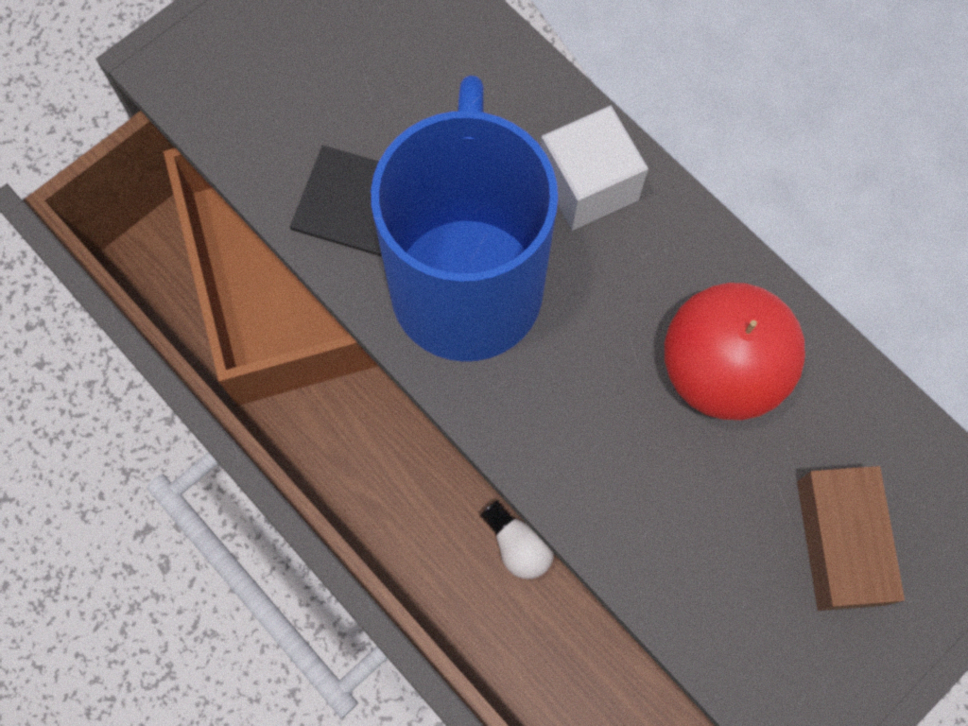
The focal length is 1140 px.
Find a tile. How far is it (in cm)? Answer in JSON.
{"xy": [339, 201], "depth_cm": 54.5}
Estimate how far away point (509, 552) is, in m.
0.583
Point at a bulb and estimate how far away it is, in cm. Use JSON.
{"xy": [518, 544], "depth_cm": 58.2}
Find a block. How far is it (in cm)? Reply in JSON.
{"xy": [849, 539], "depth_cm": 48.0}
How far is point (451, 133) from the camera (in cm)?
46.0
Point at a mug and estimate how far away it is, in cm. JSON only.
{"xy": [465, 222], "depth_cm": 54.2}
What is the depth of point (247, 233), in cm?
65.7
